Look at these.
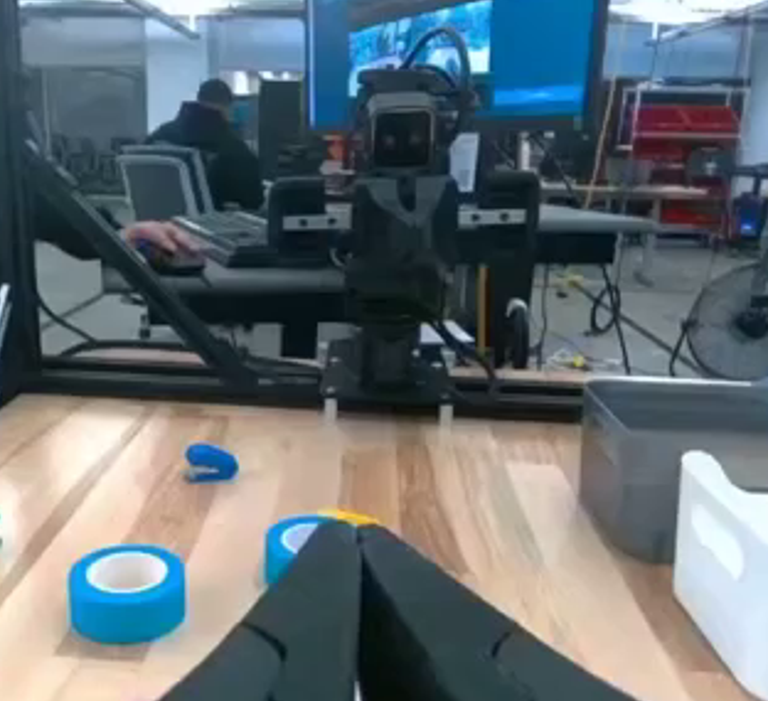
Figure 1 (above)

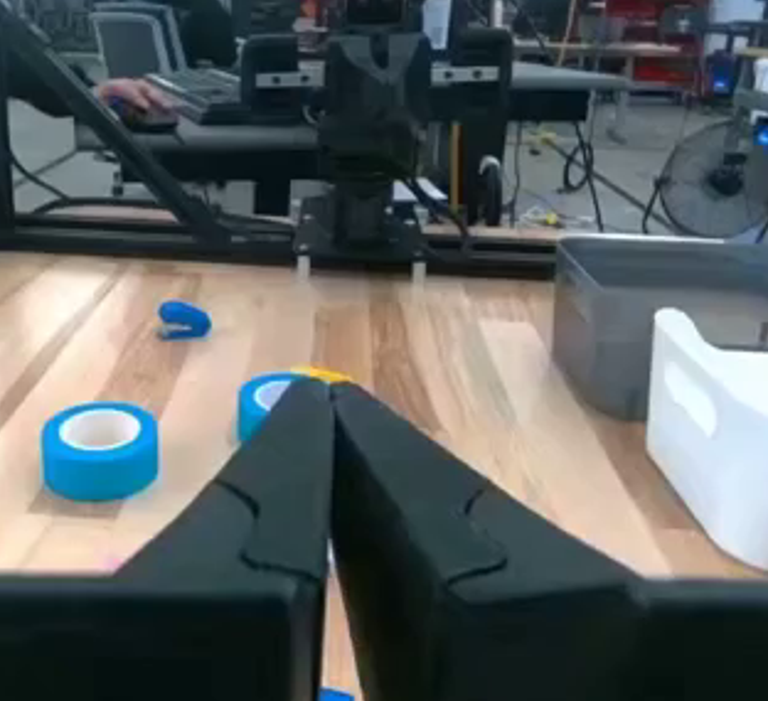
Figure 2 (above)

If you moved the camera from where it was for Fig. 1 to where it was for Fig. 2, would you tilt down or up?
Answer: down
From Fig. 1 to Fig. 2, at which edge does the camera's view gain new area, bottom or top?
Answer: bottom
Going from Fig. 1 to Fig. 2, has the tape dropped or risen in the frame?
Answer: risen
